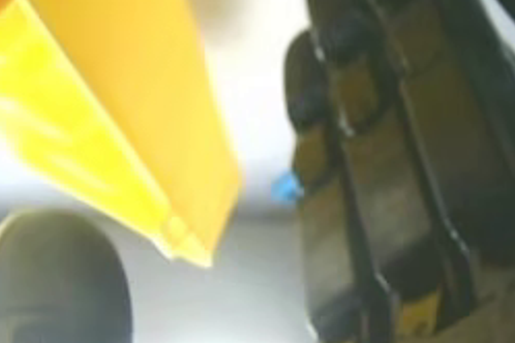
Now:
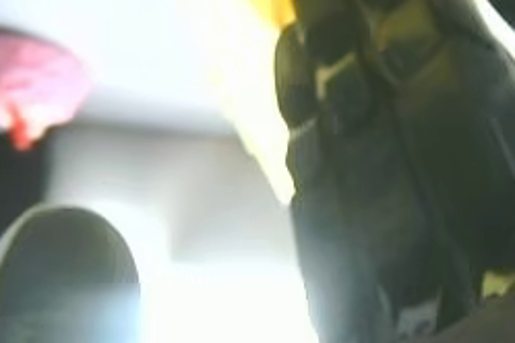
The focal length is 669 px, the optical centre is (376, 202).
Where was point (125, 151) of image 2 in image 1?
out of view
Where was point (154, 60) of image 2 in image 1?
out of view
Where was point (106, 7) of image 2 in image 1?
out of view
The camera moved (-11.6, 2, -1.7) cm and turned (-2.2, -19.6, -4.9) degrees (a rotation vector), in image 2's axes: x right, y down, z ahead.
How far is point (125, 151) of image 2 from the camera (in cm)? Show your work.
In image 1: out of view, so can't triangulate
Depth by eye ≈ 56.4 cm
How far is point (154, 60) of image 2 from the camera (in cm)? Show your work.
In image 1: out of view, so can't triangulate
Depth by eye ≈ 41.6 cm
